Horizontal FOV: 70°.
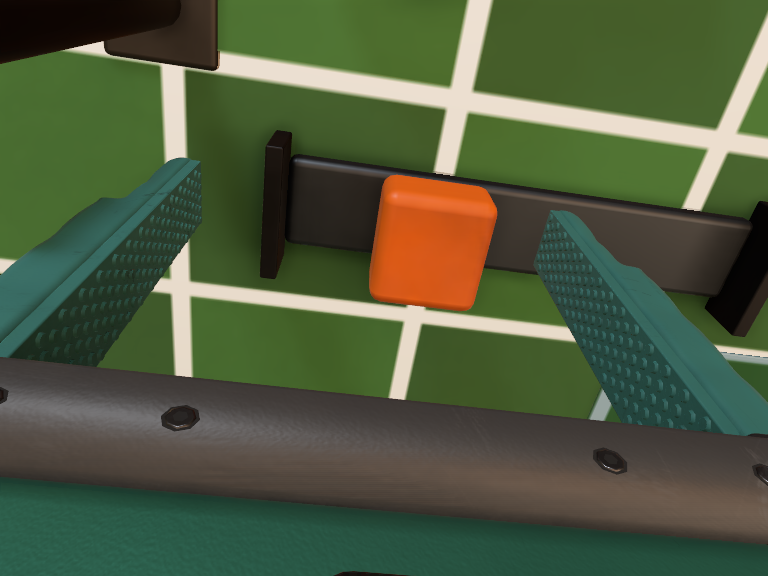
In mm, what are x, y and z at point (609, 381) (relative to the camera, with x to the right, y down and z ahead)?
(60, 25, 146)

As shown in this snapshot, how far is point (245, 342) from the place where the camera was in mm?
321

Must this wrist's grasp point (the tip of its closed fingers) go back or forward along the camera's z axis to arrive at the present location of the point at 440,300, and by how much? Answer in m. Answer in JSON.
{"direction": "forward", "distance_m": 0.044}

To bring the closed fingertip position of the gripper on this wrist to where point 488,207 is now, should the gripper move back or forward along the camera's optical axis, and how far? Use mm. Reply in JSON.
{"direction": "forward", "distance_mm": 24}

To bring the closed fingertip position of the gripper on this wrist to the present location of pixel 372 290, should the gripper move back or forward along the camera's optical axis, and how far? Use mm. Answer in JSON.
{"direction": "forward", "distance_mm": 43}

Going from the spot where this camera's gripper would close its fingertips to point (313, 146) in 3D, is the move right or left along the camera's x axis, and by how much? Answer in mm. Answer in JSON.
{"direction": "left", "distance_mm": 31}

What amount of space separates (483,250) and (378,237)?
46 mm

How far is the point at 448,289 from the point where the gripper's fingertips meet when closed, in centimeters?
5.9

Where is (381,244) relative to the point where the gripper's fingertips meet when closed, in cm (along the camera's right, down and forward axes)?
(0.2, 0.8, 3.1)

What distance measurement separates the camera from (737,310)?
287 millimetres

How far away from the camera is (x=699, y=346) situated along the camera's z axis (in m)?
0.130

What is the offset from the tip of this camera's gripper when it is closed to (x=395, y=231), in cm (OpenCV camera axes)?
(0.8, 0.3, 2.7)

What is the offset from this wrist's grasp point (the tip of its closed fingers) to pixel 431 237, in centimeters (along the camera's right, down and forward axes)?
(2.3, 0.6, 2.8)

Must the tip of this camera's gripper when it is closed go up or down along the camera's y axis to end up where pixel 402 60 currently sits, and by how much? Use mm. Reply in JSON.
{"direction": "up", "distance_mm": 75}

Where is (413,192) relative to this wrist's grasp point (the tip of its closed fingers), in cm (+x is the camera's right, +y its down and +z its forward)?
(1.5, -1.3, 2.3)

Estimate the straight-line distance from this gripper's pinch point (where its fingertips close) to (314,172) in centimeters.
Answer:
7.0

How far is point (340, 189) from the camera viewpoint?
0.877 feet

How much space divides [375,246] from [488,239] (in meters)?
0.050

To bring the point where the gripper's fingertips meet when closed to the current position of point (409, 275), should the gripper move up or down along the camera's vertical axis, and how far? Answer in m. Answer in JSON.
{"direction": "down", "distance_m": 0.022}

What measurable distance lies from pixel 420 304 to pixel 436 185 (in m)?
0.054
